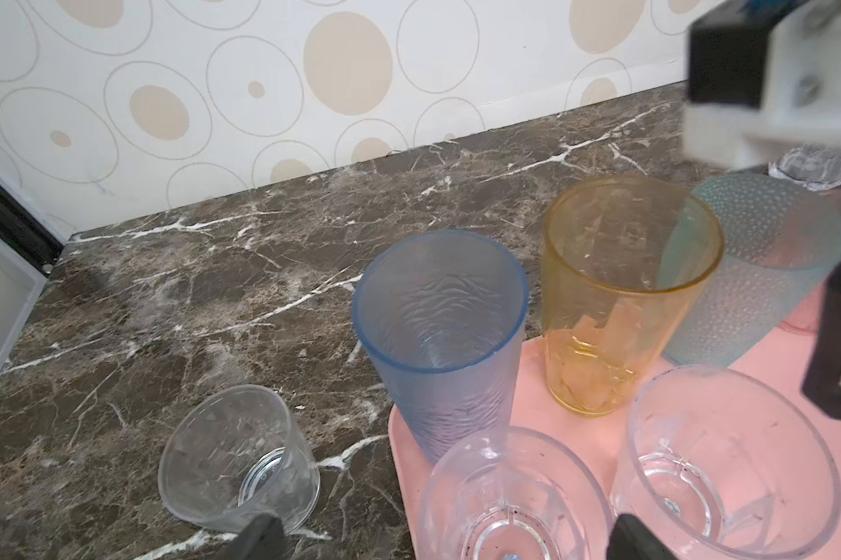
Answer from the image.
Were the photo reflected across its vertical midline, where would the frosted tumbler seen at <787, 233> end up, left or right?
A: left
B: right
A

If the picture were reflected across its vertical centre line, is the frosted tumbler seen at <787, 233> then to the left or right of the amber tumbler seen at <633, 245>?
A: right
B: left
B

